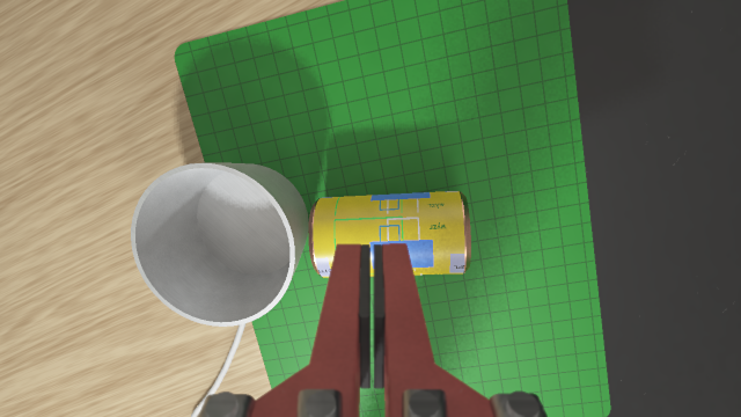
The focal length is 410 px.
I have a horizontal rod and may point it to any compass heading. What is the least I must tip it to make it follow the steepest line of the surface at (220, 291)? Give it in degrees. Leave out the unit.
83
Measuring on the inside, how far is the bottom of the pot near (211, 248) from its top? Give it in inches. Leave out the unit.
2.9
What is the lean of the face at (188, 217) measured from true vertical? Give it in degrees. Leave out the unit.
8
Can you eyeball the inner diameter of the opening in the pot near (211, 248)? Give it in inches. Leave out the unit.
4.7
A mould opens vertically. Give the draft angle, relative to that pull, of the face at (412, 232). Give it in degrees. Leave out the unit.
72
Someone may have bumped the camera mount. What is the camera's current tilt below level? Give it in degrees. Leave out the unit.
76
